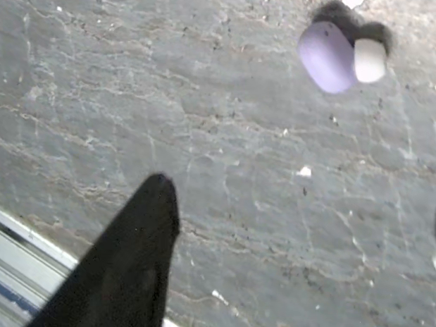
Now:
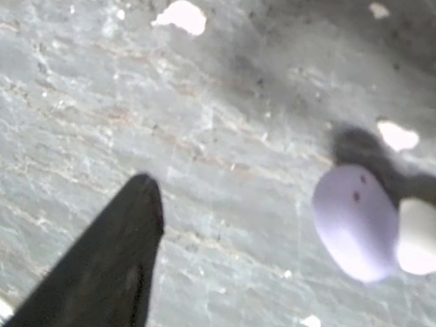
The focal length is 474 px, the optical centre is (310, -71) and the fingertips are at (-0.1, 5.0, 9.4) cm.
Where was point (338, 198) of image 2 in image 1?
[314, 36]
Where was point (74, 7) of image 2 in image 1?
out of view
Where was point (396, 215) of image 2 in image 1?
[353, 48]
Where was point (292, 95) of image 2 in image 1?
out of view
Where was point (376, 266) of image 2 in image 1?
[342, 80]
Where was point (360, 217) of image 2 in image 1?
[328, 47]
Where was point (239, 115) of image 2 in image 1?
[245, 5]
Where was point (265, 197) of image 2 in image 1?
[266, 69]
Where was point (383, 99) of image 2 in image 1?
out of view
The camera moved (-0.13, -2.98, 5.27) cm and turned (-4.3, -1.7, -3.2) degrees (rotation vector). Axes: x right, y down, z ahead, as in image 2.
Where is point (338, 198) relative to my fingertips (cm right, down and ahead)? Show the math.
In image 1: (314, 36)
Lens distortion: small
With the camera's turn undone = (314, 36) rotated by (4.3, 1.7, 3.2) degrees = (323, 0)
Parallax in y = 0 - 198 = -198 px
Pixels from centre = 0 - (-71) = 71 px
Depth = (focal length × move down - pixels from centre × move ahead) / parallax = (474 × (-2.98) - 71 × 5.27) / (-198) = (-1412.52 - 374.17) / (-198) = -1786.69 / (-198) = 9.0 cm
Right of the camera ≈ 0.5 cm
Down from the camera ≈ 4.8 cm
Offset = (right, down, depth) - fingertips = (0.5, 4.8, 9.0) - (-0.1, 5.0, 9.4) = (0.6, -0.2, -0.4) cm
Would the fingertips close on that exact spot? yes
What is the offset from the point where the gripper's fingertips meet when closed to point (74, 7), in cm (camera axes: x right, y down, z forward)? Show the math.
In image 1: out of view, so can't triangulate
Depth ≈ 11.9 cm
Right of the camera ≈ -5.9 cm
Down from the camera ≈ 1.8 cm
Offset = (right, down, depth) - fingertips = (-5.9, 1.8, 11.9) - (-0.1, 5.0, 9.4) = (-5.8, -3.2, 2.5) cm
Would the fingertips close on that exact spot? no
